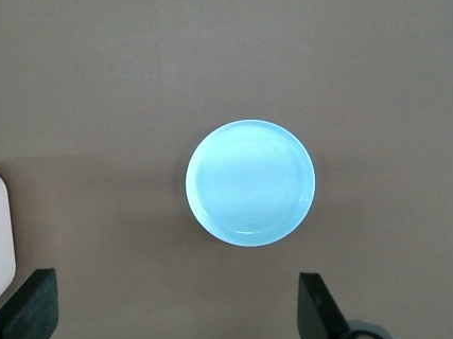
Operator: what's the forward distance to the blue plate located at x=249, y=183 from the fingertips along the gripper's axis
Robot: 16.9 in
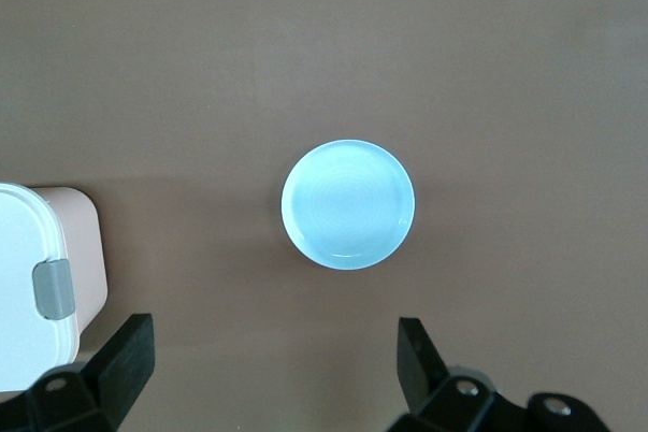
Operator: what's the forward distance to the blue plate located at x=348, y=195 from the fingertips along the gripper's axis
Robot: 16.7 in
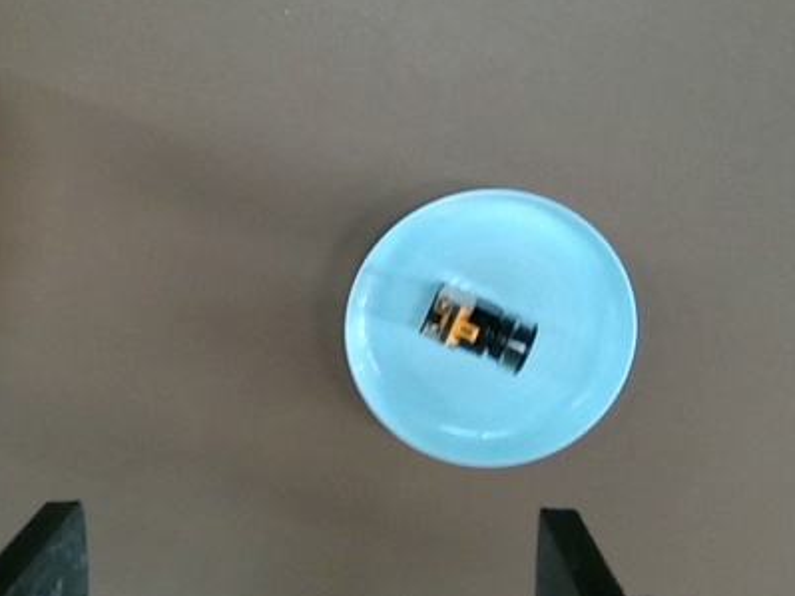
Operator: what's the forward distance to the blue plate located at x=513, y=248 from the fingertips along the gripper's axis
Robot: 13.0 in
